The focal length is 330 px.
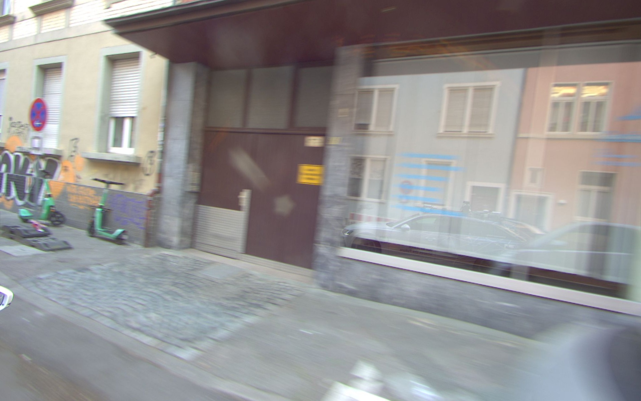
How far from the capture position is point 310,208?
17.4 ft

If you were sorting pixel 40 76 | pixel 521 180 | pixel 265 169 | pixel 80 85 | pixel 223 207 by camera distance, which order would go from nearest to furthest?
1. pixel 521 180
2. pixel 265 169
3. pixel 223 207
4. pixel 80 85
5. pixel 40 76

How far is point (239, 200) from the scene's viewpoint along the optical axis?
236 inches

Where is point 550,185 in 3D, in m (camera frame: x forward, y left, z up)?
(4.04, -2.80, 0.29)

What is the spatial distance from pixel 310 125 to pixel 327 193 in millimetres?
1248

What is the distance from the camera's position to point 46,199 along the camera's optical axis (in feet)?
23.8

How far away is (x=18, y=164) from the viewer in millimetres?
8887

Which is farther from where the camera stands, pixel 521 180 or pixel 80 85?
pixel 80 85

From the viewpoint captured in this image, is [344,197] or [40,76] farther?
[40,76]

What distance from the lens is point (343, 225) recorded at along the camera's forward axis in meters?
4.69

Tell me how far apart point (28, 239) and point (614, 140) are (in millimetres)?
8317

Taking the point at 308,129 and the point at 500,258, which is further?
the point at 308,129

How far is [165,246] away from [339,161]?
3857 mm

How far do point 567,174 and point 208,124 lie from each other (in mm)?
5898

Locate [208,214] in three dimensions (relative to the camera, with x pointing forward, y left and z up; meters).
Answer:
(6.32, 2.18, -0.09)

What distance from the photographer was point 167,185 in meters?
6.27

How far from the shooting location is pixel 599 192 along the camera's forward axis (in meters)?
3.86

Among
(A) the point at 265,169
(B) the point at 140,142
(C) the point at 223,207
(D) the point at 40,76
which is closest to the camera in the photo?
(A) the point at 265,169

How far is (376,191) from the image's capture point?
504cm

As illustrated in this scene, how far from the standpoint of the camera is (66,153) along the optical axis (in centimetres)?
788

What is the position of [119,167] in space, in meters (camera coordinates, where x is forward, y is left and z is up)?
(6.93, 4.25, 0.84)

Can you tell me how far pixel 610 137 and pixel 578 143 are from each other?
491 millimetres

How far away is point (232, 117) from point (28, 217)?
5.41m
